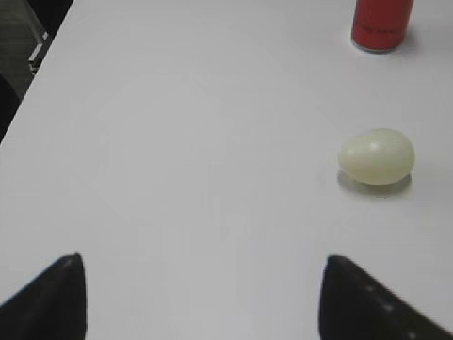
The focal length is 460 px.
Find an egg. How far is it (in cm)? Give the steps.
Pixel: (376, 156)
Opposite edges: (374, 129), (379, 185)
Apparent size = sqrt((379 - 374)^2 + (185 - 129)^2) = 56 px
Physical size ≈ 4.3 cm
Distance from the camera = focal length * physical size / apparent size = 460 * 4.3 / 56 = 35.3 cm
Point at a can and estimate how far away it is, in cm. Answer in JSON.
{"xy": [383, 3], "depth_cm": 44.1}
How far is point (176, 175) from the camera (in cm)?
41.0
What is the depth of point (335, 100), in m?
0.45
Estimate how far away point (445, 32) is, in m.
0.50
